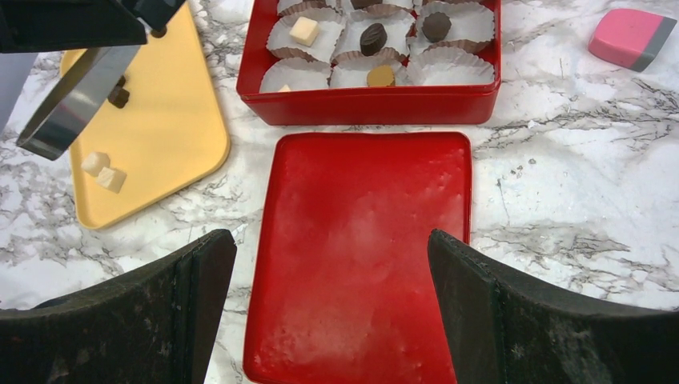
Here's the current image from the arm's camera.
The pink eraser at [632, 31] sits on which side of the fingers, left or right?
right
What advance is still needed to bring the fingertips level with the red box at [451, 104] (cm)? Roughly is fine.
18
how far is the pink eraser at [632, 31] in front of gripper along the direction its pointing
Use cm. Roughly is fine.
22
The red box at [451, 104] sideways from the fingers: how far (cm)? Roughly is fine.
right: 10
